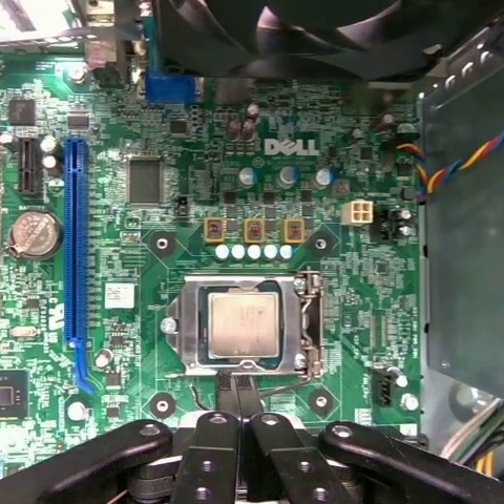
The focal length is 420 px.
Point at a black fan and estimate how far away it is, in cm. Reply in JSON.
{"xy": [260, 39], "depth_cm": 14.3}
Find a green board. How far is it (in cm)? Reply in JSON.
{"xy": [370, 277], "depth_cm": 20.1}
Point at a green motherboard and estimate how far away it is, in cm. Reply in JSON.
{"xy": [192, 198], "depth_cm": 19.6}
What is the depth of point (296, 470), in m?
0.09
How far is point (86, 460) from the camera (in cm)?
9.1
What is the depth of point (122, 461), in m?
0.10
